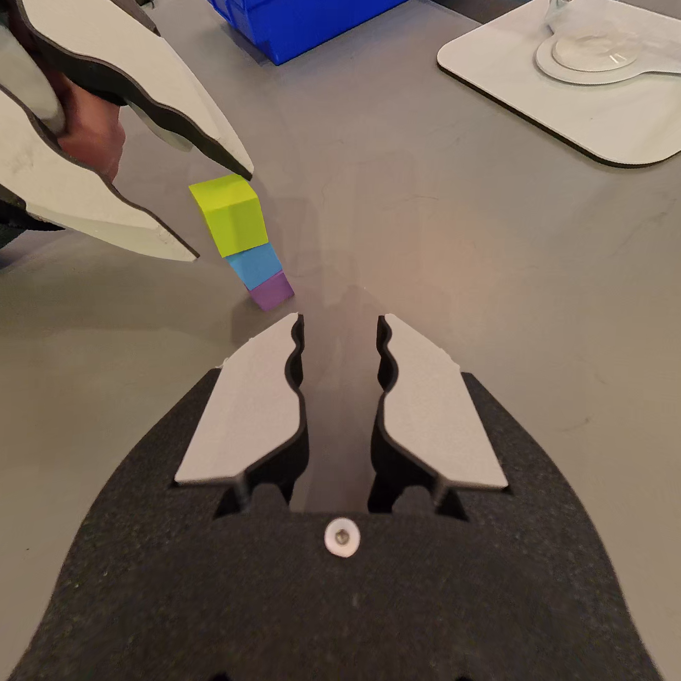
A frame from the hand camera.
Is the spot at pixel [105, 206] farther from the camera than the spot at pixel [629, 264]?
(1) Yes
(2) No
(2)
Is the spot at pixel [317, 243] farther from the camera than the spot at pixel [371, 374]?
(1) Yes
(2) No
(1)
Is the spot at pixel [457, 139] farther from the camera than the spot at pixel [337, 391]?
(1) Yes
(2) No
(1)
